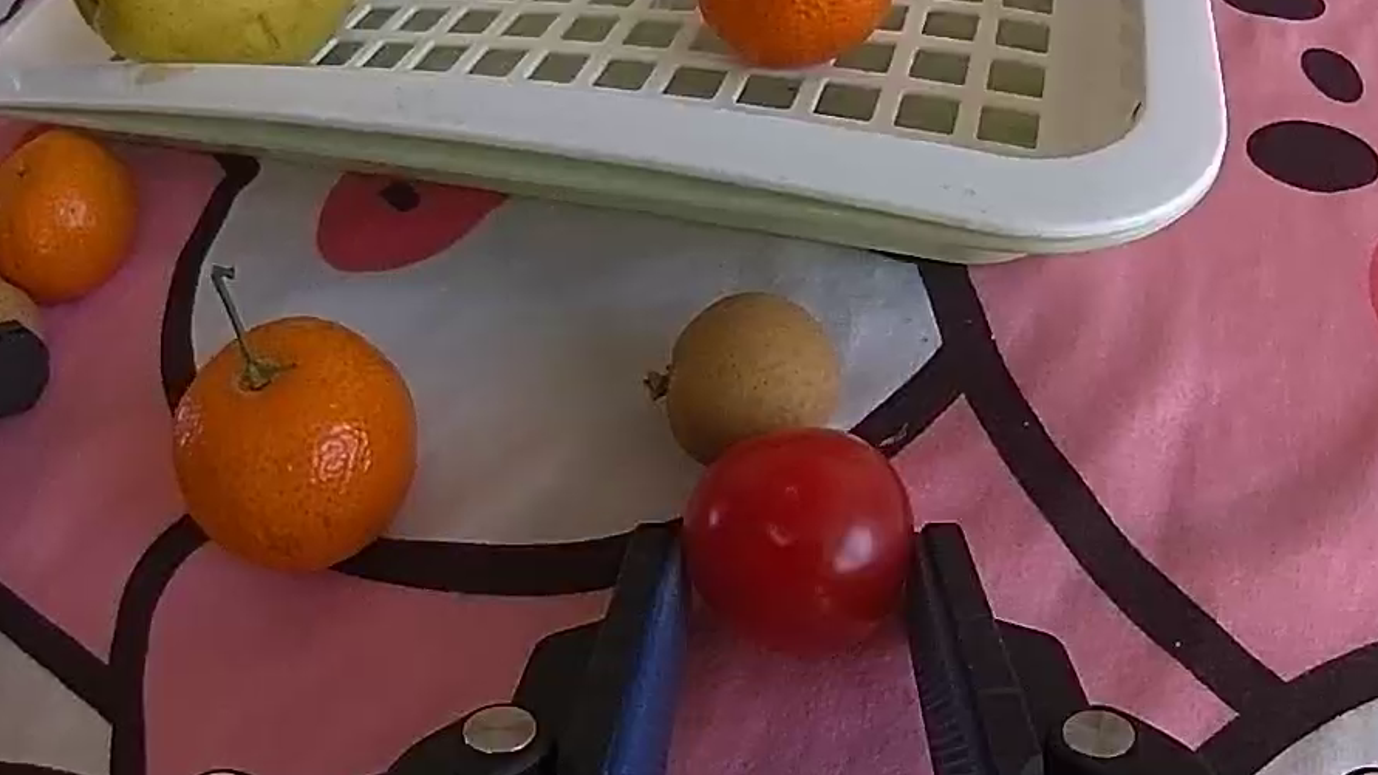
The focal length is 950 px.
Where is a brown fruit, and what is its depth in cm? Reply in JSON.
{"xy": [757, 367], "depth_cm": 13.1}
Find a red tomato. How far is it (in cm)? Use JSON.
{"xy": [798, 528], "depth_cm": 11.0}
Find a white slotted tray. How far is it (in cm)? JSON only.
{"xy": [1030, 101], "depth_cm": 17.9}
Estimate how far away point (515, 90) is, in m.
0.146
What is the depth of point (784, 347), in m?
0.132
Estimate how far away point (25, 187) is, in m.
0.158
